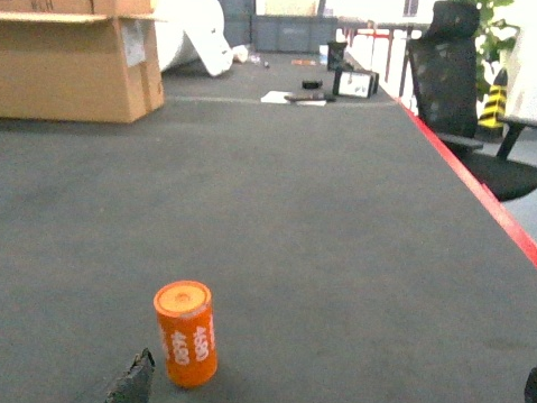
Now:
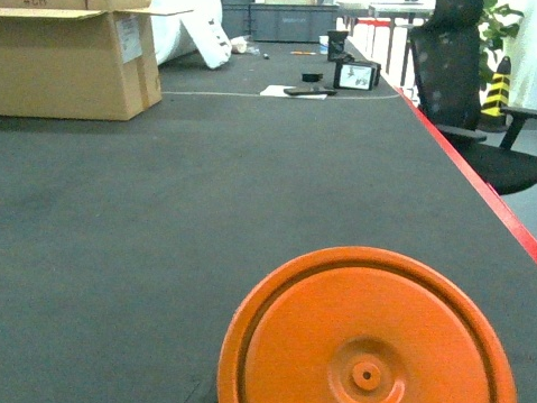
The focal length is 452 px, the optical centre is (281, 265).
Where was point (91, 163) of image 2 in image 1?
[95, 162]
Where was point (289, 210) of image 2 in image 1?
[289, 208]
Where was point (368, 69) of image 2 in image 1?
[366, 77]
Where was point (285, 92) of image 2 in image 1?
[285, 98]
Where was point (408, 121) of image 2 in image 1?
[406, 128]
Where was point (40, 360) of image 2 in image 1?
[47, 343]
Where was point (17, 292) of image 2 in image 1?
[23, 280]
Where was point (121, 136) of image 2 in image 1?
[124, 138]
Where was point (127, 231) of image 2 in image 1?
[130, 226]
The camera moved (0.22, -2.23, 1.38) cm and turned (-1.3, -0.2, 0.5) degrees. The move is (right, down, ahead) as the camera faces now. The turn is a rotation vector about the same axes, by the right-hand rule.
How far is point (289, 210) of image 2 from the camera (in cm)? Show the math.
In image 1: (289, 208)
Lens distortion: small
Without the rotation = (289, 208) rotated by (1.3, 0.2, -0.5) degrees = (290, 197)
Parallax in y = 197 − 210 = -13 px
Pixels from centre = 197 − 265 = -68 px
Depth = (focal length × move down − pixels from centre × move ahead) ÷ parallax = (452 × (-2.23) − (-68) × 1.38) ÷ (-13) = (-1007.96 − (-93.84)) ÷ (-13) = -914.12 ÷ (-13) = 70.3 cm
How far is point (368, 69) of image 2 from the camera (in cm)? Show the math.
In image 1: (366, 77)
Lens distortion: small
Without the rotation = (366, 77) rotated by (1.3, 0.2, -0.5) degrees = (367, 64)
Parallax in y = 64 − 69 = -5 px, too small to triangulate
Estimated depth ≈ 148.1 cm
